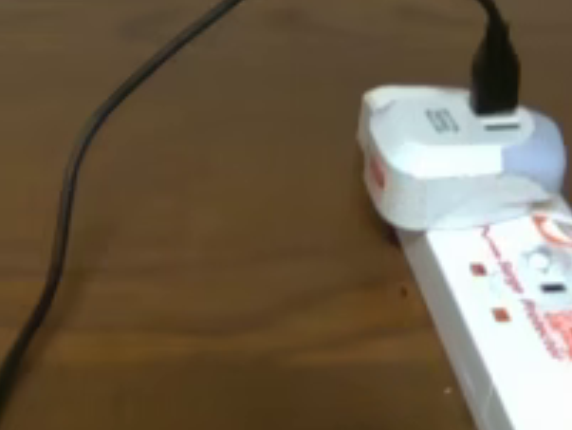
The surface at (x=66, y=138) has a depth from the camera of 43.8 cm.
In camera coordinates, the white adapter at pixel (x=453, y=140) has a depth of 35.0 cm.
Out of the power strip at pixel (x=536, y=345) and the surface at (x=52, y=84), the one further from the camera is the surface at (x=52, y=84).
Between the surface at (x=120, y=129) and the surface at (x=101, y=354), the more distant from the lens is the surface at (x=120, y=129).
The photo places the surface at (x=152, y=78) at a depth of 48.9 cm.
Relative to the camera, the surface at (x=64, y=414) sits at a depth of 30.9 cm.
